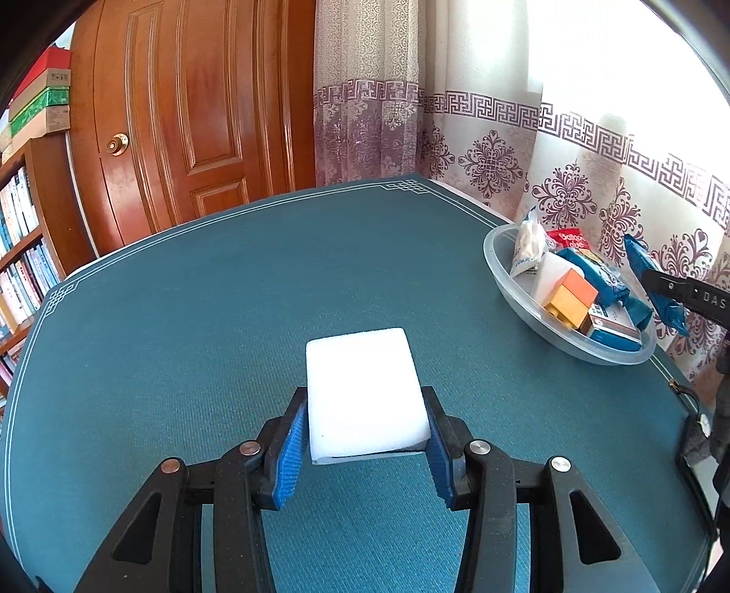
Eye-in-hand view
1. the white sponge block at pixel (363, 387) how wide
approx. 0.044 m
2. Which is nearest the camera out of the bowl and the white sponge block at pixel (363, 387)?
the white sponge block
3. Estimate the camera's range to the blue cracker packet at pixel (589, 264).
approx. 0.205 m
